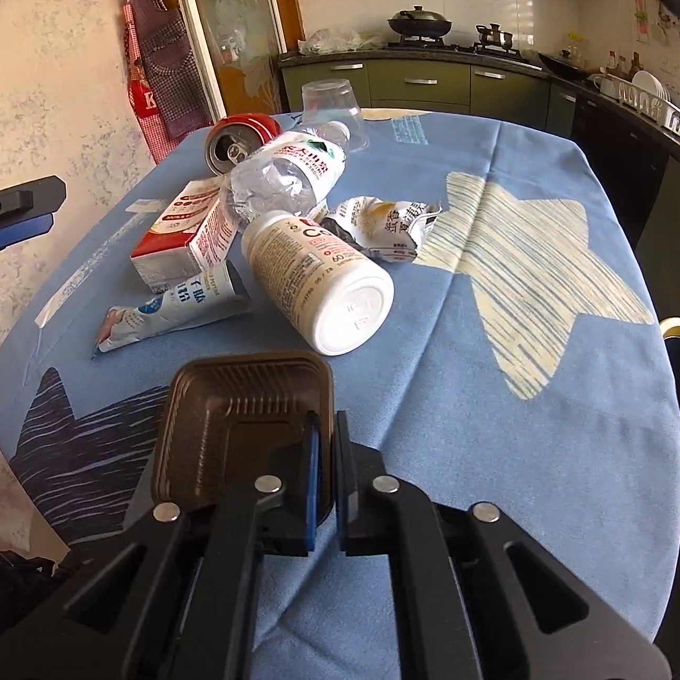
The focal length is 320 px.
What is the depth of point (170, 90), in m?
0.739
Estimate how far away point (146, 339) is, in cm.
18.3
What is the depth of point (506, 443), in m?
0.115
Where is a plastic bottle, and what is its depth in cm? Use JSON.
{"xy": [333, 293], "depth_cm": 12.1}
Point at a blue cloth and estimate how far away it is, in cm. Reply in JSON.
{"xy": [581, 461], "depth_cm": 10.1}
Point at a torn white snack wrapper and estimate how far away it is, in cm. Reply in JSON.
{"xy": [215, 293], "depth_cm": 15.3}
